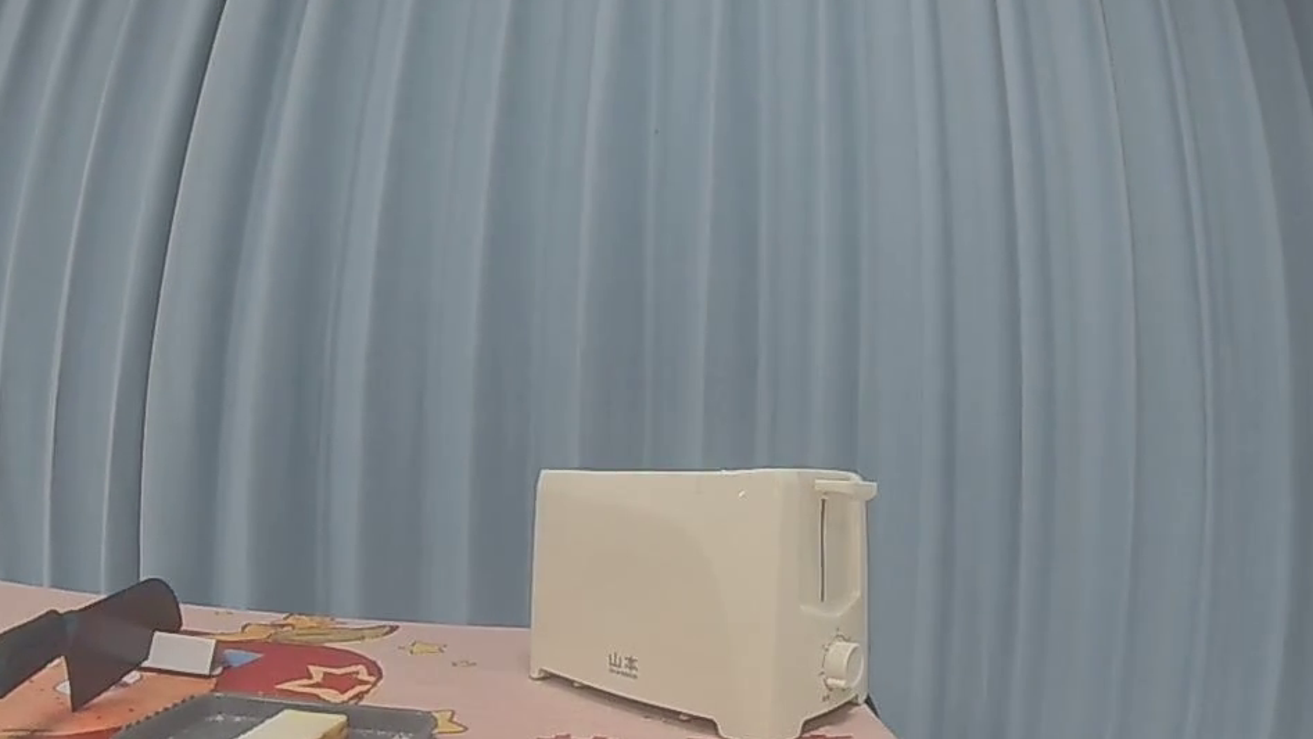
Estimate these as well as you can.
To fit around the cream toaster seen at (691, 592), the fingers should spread 15.0 cm.
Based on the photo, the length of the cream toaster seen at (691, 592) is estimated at 23.8 cm.
